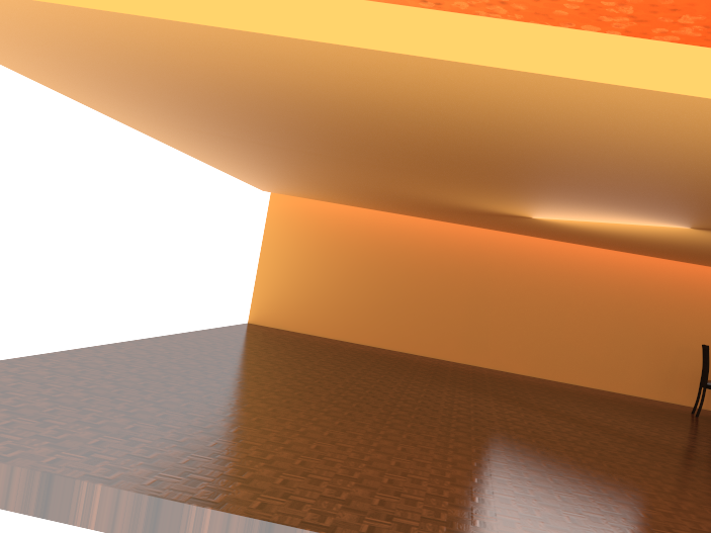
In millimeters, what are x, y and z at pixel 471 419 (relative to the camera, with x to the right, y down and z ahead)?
(862, 1132, 6634)

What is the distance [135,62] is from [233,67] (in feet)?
1.91

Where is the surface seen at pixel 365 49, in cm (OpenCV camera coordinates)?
(4, -77, 319)

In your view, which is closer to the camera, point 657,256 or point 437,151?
point 437,151

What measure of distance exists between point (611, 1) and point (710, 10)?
3.25ft

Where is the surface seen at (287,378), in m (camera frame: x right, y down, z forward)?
(-0.53, 0.88, 7.05)

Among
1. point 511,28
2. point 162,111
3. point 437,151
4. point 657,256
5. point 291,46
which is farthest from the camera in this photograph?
point 657,256

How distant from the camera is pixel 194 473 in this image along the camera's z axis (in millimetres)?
3657

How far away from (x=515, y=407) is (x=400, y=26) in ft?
17.3

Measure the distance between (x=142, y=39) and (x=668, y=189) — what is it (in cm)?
313

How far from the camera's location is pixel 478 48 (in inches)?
123

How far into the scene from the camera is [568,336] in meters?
11.3

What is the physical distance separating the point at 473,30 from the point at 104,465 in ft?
7.13

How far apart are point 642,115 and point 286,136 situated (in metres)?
2.84

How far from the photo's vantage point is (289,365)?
7.94 m

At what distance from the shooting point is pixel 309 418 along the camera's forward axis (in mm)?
5446

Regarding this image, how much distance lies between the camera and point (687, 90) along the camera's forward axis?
3040 millimetres

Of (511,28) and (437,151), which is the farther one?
(437,151)

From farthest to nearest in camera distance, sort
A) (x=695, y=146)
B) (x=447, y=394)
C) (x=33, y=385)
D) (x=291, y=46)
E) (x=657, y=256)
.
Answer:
1. (x=657, y=256)
2. (x=447, y=394)
3. (x=33, y=385)
4. (x=695, y=146)
5. (x=291, y=46)

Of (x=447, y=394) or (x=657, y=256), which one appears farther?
(x=657, y=256)

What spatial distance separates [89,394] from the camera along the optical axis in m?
4.94

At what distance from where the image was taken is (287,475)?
390cm

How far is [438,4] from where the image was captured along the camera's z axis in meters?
10.7
